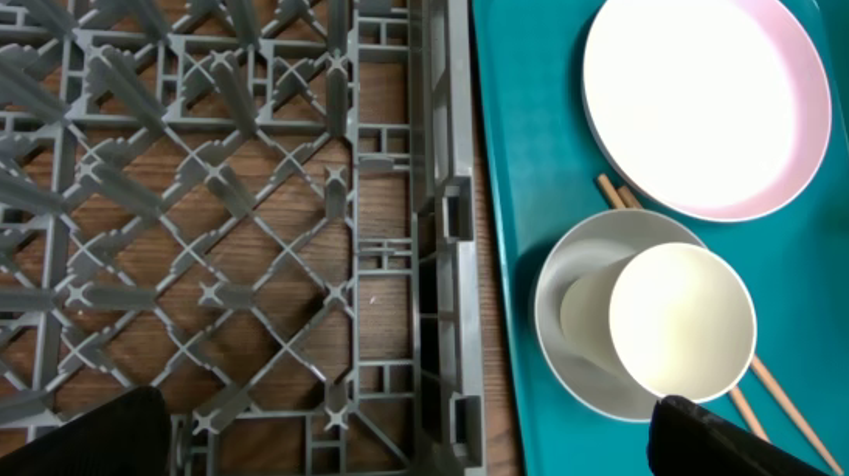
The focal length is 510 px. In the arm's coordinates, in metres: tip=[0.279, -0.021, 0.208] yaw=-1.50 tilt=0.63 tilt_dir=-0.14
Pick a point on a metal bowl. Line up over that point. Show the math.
Metal bowl: pixel (573, 368)
Where the gripper would land: (356, 350)
Offset right in the image ≈ 0.136 m
Offset up in the image ≈ -0.012 m
Image right, in the arm's axes = (cos(yaw), sin(yaw)) = (cos(-1.50), sin(-1.50)) = (0.071, -0.997)
Image up, in the arm's axes = (-sin(yaw), cos(yaw)) = (0.997, 0.071)
Move = offset right × image right + offset up × image up = 0.136 × (0.071, -0.997) + (-0.012) × (0.997, 0.071) = (-0.002, -0.136) m
New position = tip + move = (0.279, -0.021) + (-0.002, -0.136) = (0.277, -0.157) m
Length of the move = √((-0.002)² + (-0.136)²) = 0.136 m
Lined up before the move (within 0.02 m)? 0.136 ≥ 0.02, so no
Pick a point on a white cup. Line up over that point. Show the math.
White cup: pixel (683, 321)
Where the gripper would land: (356, 350)
Offset right in the image ≈ 0.158 m
Offset up in the image ≈ 0.017 m
Image right, in the arm's axes = (cos(yaw), sin(yaw)) = (cos(-1.50), sin(-1.50)) = (0.071, -0.997)
Image up, in the arm's axes = (-sin(yaw), cos(yaw)) = (0.997, 0.071)
Move = offset right × image right + offset up × image up = 0.158 × (0.071, -0.997) + 0.017 × (0.997, 0.071) = (0.028, -0.156) m
New position = tip + move = (0.279, -0.021) + (0.028, -0.156) = (0.307, -0.177) m
Length of the move = √(0.028² + (-0.156)²) = 0.158 m
Lined up before the move (within 0.02 m)? 0.158 ≥ 0.02, so no
